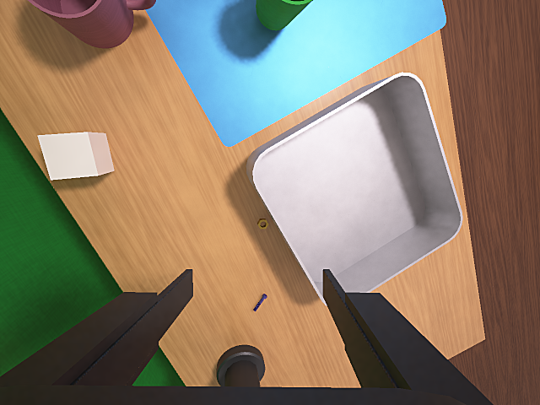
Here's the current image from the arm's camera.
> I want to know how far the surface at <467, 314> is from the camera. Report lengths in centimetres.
Around 58.0 cm
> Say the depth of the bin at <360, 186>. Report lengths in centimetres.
Around 44.5 cm
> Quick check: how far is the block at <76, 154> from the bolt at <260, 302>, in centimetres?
Around 35.3 cm
